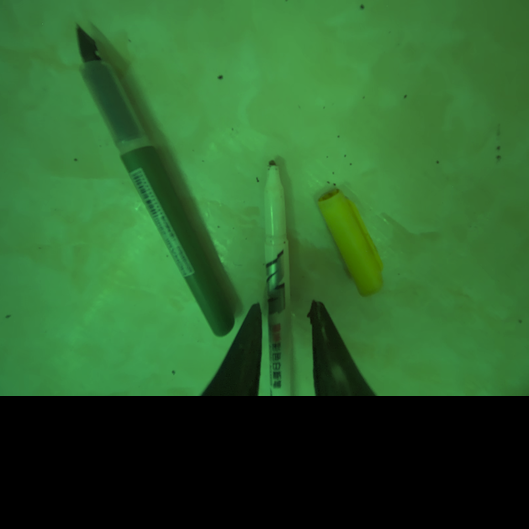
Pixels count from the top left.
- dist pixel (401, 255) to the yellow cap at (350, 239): 3 cm
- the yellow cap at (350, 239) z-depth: 9 cm
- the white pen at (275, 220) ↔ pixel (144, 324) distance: 8 cm
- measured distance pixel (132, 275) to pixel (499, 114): 17 cm
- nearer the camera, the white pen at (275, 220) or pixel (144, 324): the white pen at (275, 220)
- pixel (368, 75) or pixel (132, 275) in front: pixel (368, 75)
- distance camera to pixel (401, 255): 9 cm
